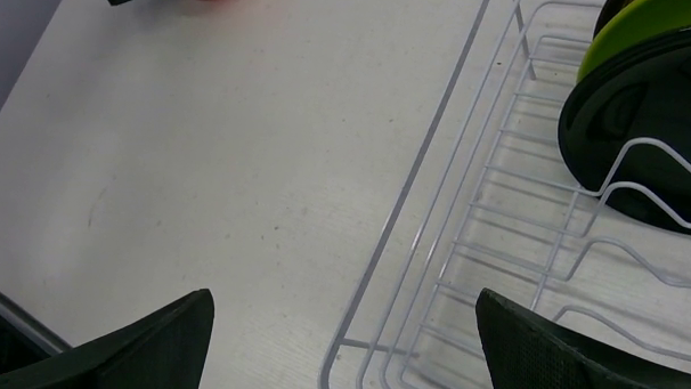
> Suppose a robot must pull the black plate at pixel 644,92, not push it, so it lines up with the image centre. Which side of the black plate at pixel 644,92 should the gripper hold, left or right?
Left.
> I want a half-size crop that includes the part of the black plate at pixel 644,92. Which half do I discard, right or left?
Left.
